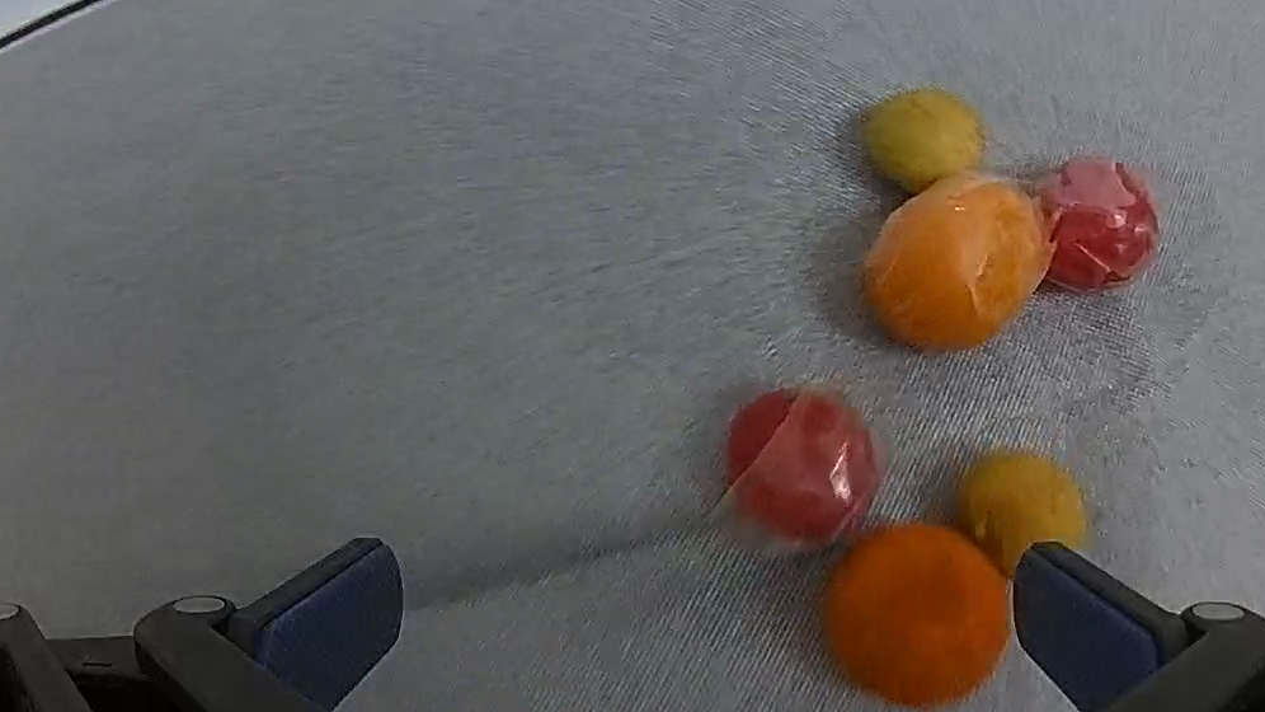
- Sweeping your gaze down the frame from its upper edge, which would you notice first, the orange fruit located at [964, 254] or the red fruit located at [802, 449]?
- The orange fruit.
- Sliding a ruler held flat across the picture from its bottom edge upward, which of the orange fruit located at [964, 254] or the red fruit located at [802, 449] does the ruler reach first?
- The red fruit.
